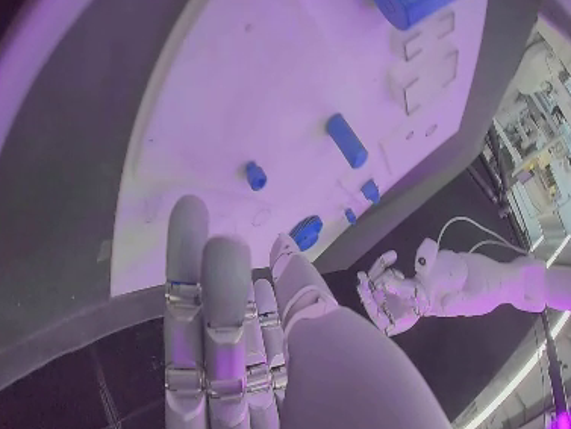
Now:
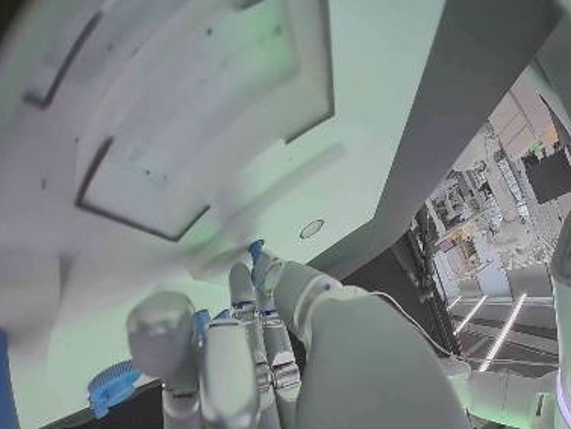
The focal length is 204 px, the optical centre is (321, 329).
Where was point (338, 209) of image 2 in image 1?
[441, 122]
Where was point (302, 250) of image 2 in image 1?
[420, 149]
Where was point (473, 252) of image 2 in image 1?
[552, 183]
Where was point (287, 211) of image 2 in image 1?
[424, 118]
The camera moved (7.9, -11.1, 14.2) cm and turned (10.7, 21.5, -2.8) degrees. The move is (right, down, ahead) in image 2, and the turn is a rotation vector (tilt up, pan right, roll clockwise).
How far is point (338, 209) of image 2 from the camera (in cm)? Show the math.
In image 1: (441, 122)
Lens distortion: too large to triangulate
Depth by eye ≈ 17.1 cm
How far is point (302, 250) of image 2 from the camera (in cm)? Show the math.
In image 1: (420, 149)
Lens distortion: too large to triangulate
Depth by eye ≈ 20.4 cm
